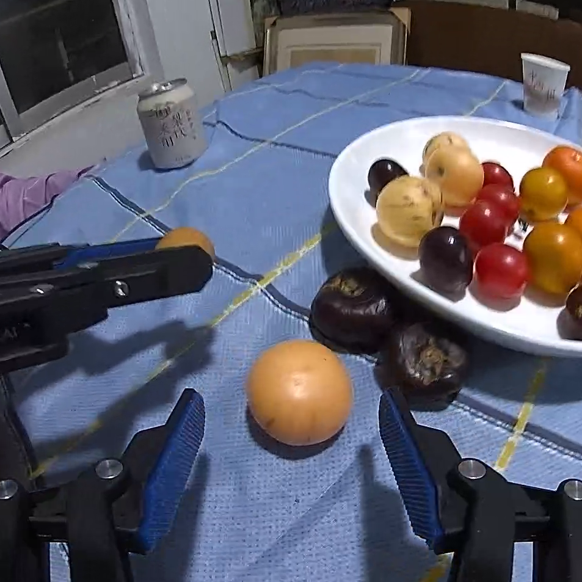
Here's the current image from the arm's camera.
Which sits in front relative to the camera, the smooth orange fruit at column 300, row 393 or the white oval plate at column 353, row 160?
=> the smooth orange fruit
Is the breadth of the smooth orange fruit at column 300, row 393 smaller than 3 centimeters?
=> no
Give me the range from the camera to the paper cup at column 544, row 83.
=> about 356 millimeters
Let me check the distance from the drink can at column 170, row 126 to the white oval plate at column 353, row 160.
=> about 202 millimeters
